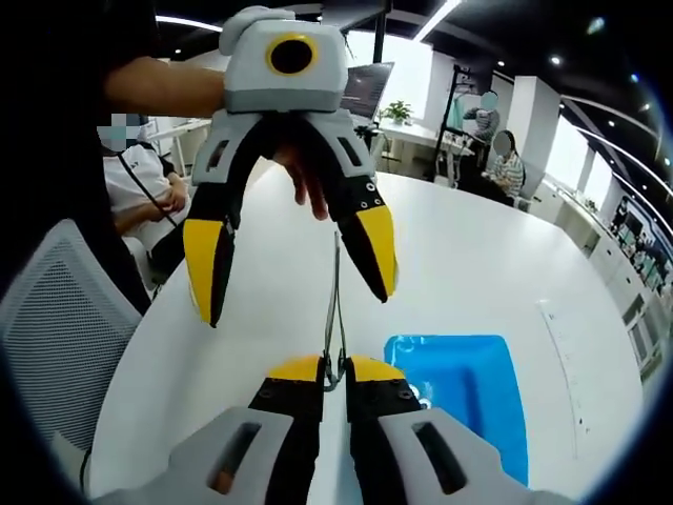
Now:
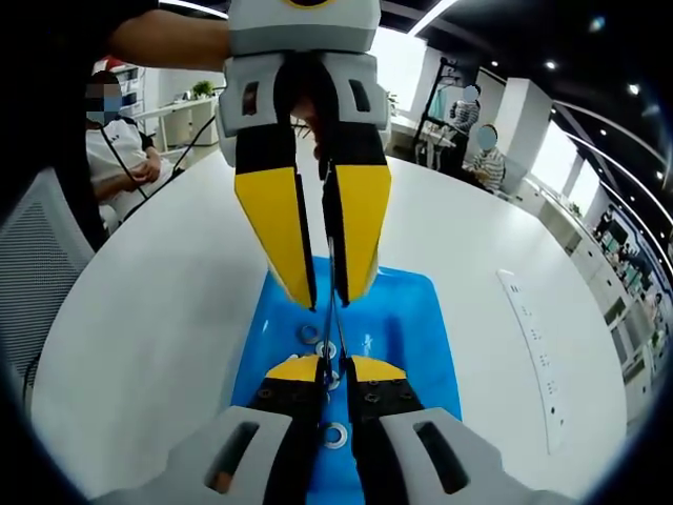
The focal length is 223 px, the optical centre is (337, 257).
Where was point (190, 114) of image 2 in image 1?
[206, 132]
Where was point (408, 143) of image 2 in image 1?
[429, 155]
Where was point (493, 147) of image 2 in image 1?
[512, 153]
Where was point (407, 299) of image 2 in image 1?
[483, 352]
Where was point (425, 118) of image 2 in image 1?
[444, 128]
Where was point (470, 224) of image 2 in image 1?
[510, 253]
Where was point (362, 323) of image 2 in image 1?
[446, 375]
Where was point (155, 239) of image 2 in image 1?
hidden
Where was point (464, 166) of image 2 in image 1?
[484, 174]
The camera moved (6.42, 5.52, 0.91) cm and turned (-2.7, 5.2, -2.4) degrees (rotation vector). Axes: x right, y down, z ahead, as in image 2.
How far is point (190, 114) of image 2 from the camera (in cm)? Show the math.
Match in image 1: (206, 132)
Lens distortion: too large to triangulate
Depth ≈ 222.9 cm
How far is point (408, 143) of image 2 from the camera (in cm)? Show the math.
Match in image 1: (429, 155)
Lens distortion: too large to triangulate
Depth ≈ 223.9 cm
